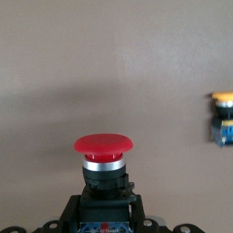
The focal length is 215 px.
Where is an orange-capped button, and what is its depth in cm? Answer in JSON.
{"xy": [226, 118], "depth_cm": 30.3}
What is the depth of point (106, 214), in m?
0.14
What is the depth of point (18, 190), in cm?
37.7
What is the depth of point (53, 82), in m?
0.33
